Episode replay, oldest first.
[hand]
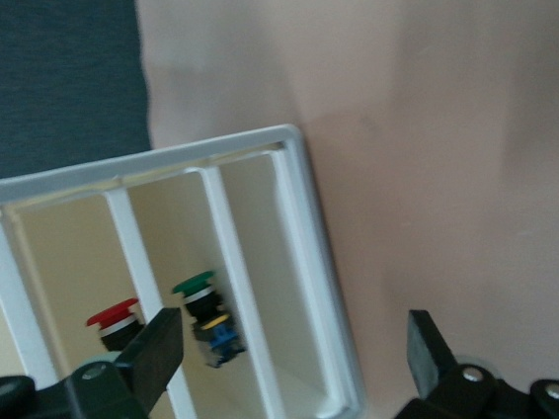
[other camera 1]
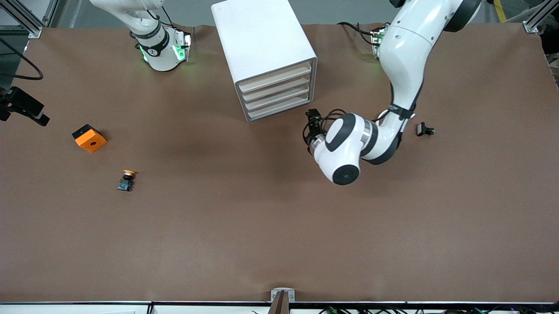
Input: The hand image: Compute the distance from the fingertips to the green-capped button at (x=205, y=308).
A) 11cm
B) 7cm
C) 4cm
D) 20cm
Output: D
